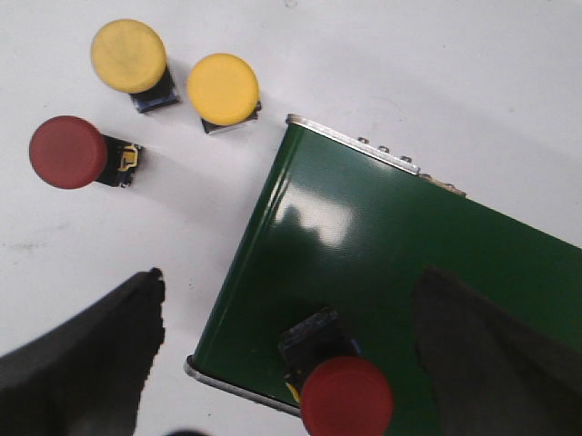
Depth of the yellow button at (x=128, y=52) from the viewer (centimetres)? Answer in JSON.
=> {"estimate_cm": 23.6}
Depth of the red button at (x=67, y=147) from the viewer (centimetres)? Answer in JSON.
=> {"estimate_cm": 23.3}
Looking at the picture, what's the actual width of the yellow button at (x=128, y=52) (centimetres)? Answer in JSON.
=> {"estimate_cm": 3.8}
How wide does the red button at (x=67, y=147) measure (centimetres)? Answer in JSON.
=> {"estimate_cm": 3.8}
